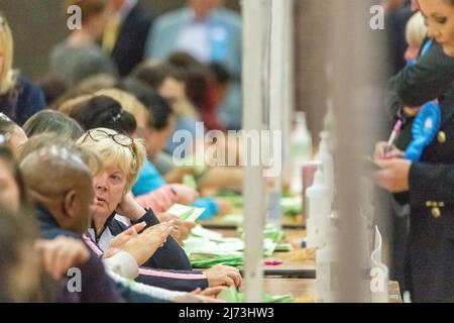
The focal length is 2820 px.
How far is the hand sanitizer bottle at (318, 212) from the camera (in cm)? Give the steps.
Edges: (318, 166), (318, 247)
True size ≈ 26.3 cm
Size in the image = 247 - 166 = 81 px
Depth = focal length × true size / size in the image = 2820 × 26.3 / 81 = 915.6 cm
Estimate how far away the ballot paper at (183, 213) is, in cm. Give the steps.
Edges: (167, 210), (200, 215)
True size ≈ 11.3 cm
Size in the image = √((200 - 167)² + (215 - 210)²) = 33 px
Depth = focal length × true size / size in the image = 2820 × 11.3 / 33 = 965.6 cm
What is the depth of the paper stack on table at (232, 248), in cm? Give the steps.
Edges: (183, 246), (289, 246)
True size ≈ 34.8 cm
Size in the image = 289 - 183 = 106 px
Depth = focal length × true size / size in the image = 2820 × 34.8 / 106 = 925.8 cm
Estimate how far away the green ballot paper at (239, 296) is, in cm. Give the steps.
Edges: (216, 296), (292, 296)
True size ≈ 18.4 cm
Size in the image = 292 - 216 = 76 px
Depth = focal length × true size / size in the image = 2820 × 18.4 / 76 = 682.7 cm
